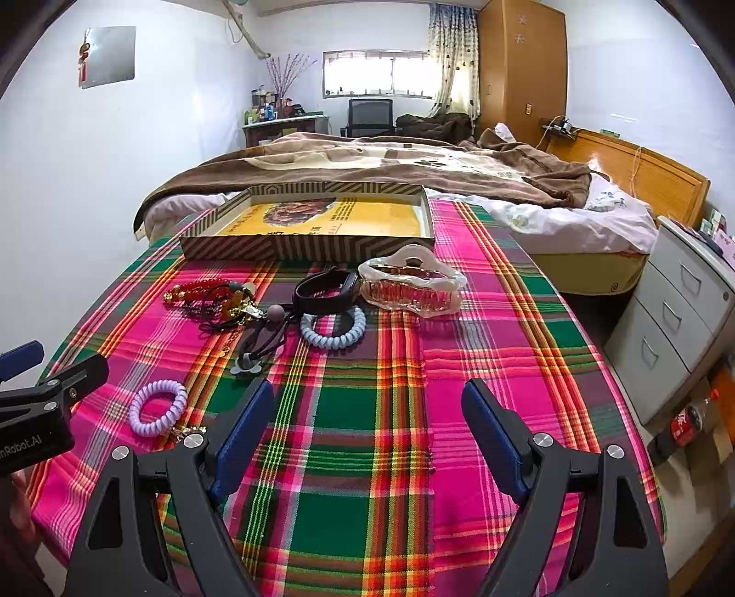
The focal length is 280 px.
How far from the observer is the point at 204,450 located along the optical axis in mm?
66

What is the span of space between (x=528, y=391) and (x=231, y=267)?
0.326m

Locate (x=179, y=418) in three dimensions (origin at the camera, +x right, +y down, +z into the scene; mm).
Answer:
(-127, 75, 153)

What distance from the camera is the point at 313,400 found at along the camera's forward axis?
17.2cm

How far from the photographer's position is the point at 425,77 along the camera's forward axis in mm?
2064

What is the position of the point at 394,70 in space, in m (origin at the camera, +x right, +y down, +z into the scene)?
(0.289, -2.369, 2.057)

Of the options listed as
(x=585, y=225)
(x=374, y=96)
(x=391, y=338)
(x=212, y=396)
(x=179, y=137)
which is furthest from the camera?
(x=374, y=96)

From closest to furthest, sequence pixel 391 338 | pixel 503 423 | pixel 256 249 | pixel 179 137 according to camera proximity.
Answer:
1. pixel 503 423
2. pixel 391 338
3. pixel 256 249
4. pixel 179 137

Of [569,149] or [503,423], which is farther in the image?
[569,149]

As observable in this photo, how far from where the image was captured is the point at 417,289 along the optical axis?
22.0cm

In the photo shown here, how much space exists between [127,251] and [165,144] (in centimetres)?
72.6

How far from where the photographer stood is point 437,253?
326mm

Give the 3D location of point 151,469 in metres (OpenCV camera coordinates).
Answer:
(-0.063, 0.047, 0.055)

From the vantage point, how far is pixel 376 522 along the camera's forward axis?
0.112m

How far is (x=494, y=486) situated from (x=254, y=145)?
2909 millimetres

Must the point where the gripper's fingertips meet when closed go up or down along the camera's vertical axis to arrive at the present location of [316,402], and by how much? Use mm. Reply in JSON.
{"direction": "down", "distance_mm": 24}

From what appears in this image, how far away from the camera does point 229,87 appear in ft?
5.489

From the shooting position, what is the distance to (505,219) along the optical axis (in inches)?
25.34

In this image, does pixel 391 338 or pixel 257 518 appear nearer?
pixel 257 518

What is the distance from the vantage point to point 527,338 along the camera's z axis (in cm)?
21.2

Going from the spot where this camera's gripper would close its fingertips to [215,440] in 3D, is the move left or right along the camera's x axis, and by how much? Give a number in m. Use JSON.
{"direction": "left", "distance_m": 0.046}

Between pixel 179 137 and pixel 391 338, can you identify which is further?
pixel 179 137

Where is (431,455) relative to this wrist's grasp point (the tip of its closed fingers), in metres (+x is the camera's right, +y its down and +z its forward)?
(0.036, 0.046, 0.012)

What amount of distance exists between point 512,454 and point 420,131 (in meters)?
2.579

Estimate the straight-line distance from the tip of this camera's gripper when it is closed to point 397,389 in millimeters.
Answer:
56

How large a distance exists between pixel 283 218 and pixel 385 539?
41.9 cm

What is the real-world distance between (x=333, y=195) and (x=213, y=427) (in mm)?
470
